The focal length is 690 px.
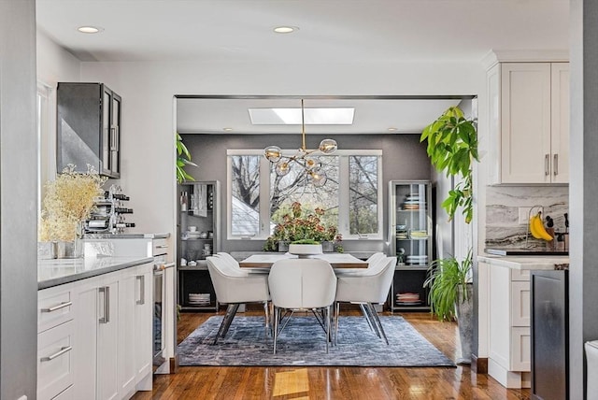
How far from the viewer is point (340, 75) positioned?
17.4 ft

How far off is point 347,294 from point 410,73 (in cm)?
213

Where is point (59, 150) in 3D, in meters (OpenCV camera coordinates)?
(-1.67, -0.34, 4.82)

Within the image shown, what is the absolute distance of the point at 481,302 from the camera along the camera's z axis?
5293mm

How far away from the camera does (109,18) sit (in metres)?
4.18

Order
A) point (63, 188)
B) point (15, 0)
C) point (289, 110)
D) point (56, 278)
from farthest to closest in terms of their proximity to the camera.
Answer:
point (289, 110) → point (63, 188) → point (56, 278) → point (15, 0)

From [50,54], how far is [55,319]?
2.60 metres

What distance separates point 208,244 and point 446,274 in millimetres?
4278

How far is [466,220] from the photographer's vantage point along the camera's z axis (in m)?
5.66

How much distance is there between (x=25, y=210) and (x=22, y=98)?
1.09ft

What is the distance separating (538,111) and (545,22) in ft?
3.09

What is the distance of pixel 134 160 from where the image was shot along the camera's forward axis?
5.27 m

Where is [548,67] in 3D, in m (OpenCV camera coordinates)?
(1.84, -0.98, 5.11)

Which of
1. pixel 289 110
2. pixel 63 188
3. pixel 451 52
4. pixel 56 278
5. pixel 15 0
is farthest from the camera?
pixel 289 110

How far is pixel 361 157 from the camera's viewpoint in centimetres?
942

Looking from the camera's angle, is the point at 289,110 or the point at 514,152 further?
the point at 289,110

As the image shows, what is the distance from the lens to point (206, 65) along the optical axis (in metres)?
5.30

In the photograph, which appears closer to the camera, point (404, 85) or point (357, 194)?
point (404, 85)

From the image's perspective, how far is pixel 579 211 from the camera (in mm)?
2521

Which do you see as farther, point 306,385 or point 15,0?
point 306,385

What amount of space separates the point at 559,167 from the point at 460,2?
181 cm

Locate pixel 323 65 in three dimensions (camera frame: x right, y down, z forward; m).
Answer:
(0.19, -1.03, 5.31)

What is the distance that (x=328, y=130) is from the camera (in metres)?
9.13
